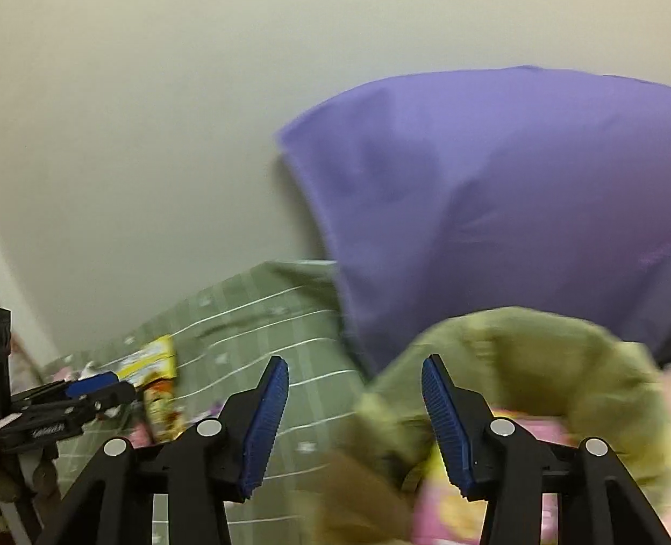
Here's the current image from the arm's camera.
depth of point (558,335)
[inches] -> Close to 7.5in.
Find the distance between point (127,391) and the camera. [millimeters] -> About 228mm.
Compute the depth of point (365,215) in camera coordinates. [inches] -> I'd say 13.4in.
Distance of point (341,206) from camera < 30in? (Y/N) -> Y.
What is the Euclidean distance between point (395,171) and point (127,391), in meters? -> It's about 0.326m.
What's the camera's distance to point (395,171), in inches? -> 12.7in from the camera.
